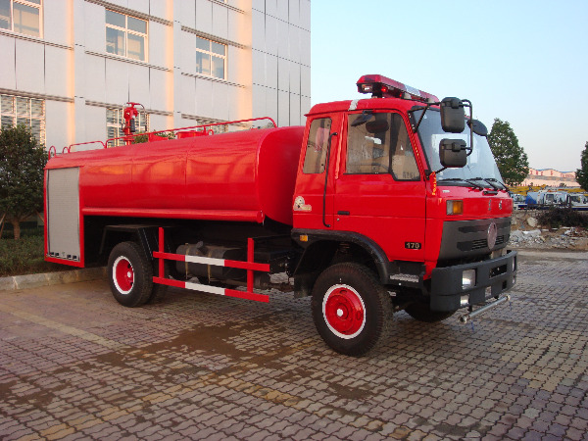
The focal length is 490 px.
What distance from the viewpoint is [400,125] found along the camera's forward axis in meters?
5.05

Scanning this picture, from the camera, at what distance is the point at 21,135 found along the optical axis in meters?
12.2

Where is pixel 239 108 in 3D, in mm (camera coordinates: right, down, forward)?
(-2512, -5183, 22781)

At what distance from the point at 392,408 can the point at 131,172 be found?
5.26 meters

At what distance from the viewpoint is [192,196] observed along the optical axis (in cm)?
668

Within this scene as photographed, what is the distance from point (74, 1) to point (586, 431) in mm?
18287

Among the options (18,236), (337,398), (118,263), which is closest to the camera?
(337,398)

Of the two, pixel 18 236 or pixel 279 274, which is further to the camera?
pixel 18 236

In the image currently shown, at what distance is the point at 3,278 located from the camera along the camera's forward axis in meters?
8.78

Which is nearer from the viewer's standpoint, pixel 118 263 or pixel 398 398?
pixel 398 398

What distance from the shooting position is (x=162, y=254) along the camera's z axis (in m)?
7.34

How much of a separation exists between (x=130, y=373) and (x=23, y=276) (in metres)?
5.46

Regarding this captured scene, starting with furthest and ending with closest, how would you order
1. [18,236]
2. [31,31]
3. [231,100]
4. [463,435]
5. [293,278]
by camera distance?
1. [231,100]
2. [31,31]
3. [18,236]
4. [293,278]
5. [463,435]

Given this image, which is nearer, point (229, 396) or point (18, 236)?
point (229, 396)

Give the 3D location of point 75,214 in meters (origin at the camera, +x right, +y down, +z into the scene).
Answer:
(-3.81, -0.11, 8.62)

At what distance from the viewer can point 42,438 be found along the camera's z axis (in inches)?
139

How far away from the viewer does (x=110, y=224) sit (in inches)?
330

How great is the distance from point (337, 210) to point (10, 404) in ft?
11.6

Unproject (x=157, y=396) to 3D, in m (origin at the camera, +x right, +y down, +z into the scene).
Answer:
(-1.19, 1.53, 4.28)

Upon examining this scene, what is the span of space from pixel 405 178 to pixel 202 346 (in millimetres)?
2977

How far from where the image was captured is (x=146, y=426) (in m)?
3.72

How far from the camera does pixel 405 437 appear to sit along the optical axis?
11.6 feet

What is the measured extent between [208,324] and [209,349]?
111 cm
